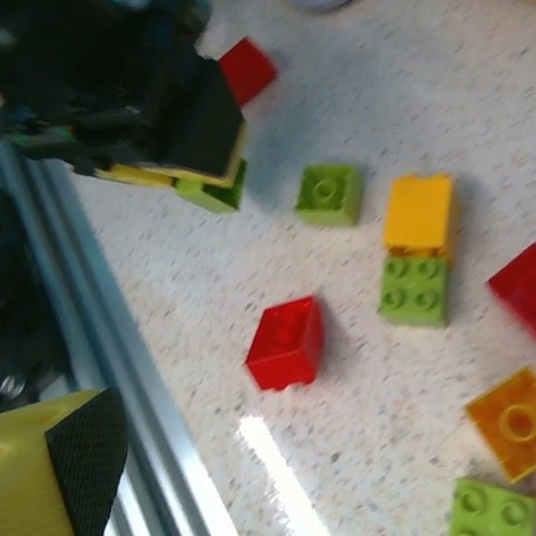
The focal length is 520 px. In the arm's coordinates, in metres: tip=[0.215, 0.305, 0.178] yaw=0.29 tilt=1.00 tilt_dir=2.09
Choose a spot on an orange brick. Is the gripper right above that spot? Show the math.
Orange brick: pixel (511, 416)
Spot straight below the gripper: (467, 469)
Error right in the picture ≈ 0.024 m
Error up in the picture ≈ 0.016 m
Picture right, in the arm's axes = (cos(yaw), sin(yaw)) = (cos(0.29), sin(0.29)) = (0.958, 0.286)
Picture up, in the arm's axes = (-sin(yaw), cos(yaw)) = (-0.286, 0.958)
Move = error right × picture right + error up × picture up = 0.024 × (0.958, 0.286) + 0.016 × (-0.286, 0.958) = (0.018, 0.022) m
Goal = tip + move = (0.215, 0.305) + (0.018, 0.022) = (0.233, 0.327) m
Length of the move = √(0.018² + 0.022²) = 0.028 m
Lined up (within 0.02 m)? 0.028 ≥ 0.02, so no
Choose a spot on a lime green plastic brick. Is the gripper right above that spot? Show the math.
Lime green plastic brick: pixel (485, 510)
Spot straight below the gripper: (467, 469)
Error right in the picture ≈ 0.007 m
Error up in the picture ≈ -0.016 m
Picture right, in the arm's axes = (cos(yaw), sin(yaw)) = (cos(0.29), sin(0.29)) = (0.958, 0.286)
Picture up, in the arm's axes = (-sin(yaw), cos(yaw)) = (-0.286, 0.958)
Move = error right × picture right + error up × picture up = 0.007 × (0.958, 0.286) + (-0.016) × (-0.286, 0.958) = (0.011, -0.013) m
Goal = tip + move = (0.215, 0.305) + (0.011, -0.013) = (0.226, 0.292) m
Length of the move = √(0.011² + (-0.013)²) = 0.017 m
Lined up (within 0.02 m)? 0.017 < 0.02, so yes
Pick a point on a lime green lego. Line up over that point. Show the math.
Lime green lego: pixel (414, 281)
Spot straight below the gripper: (467, 469)
Error right in the picture ≈ -0.012 m
Error up in the picture ≈ 0.084 m
Picture right, in the arm's axes = (cos(yaw), sin(yaw)) = (cos(0.29), sin(0.29)) = (0.958, 0.286)
Picture up, in the arm's axes = (-sin(yaw), cos(yaw)) = (-0.286, 0.958)
Move = error right × picture right + error up × picture up = -0.012 × (0.958, 0.286) + 0.084 × (-0.286, 0.958) = (-0.036, 0.077) m
Goal = tip + move = (0.215, 0.305) + (-0.036, 0.077) = (0.179, 0.382) m
Length of the move = √((-0.036)² + 0.077²) = 0.085 m
Already lined up (within 0.02 m)? 0.085 ≥ 0.02, so no
